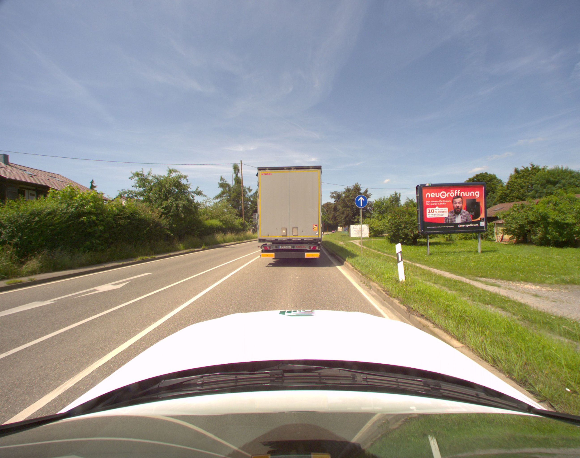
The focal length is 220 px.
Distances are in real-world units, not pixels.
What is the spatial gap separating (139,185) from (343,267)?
52.7ft

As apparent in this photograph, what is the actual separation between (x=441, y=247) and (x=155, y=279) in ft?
58.8

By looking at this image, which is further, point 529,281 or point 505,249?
point 505,249

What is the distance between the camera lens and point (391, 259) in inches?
435

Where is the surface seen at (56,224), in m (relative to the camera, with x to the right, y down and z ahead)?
(-9.11, -0.12, 8.34)

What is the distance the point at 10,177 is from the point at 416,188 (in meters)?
35.8

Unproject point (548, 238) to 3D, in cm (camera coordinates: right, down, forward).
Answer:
(1696, 71, 1445)

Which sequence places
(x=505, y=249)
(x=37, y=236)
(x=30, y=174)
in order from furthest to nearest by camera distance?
(x=30, y=174)
(x=505, y=249)
(x=37, y=236)

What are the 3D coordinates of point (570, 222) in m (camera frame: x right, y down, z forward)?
(15.88, -0.32, 12.45)

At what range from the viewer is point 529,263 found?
8989 millimetres

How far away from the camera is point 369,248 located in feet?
60.9

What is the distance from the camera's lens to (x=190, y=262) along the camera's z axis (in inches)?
406

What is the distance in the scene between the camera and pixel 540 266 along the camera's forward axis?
335 inches

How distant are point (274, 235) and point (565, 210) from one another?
18.5 m

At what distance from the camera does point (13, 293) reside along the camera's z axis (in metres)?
5.48

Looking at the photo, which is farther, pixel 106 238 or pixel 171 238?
pixel 171 238

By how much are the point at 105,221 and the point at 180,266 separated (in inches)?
173

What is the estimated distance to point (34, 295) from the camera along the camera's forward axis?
5.25 m

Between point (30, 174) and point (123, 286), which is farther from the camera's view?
point (30, 174)

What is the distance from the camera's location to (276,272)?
777 cm

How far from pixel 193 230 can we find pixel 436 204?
18.0 m

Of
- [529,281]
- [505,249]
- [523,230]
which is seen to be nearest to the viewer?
[529,281]

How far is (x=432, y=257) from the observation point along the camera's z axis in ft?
38.2
